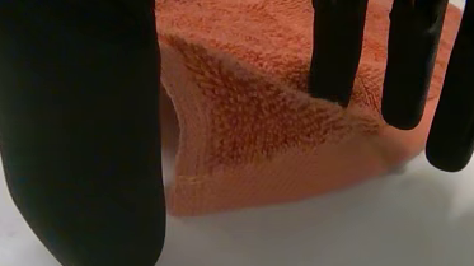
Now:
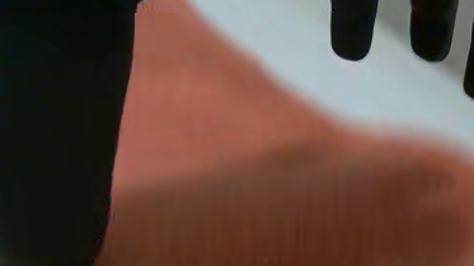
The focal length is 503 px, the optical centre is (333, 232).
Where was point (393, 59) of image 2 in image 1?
out of view
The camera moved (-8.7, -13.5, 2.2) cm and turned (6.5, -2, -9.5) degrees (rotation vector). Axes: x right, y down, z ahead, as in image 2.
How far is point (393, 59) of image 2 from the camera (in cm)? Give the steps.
Same point in image 1: out of view, so can't triangulate
Estimated depth ≈ 60.4 cm
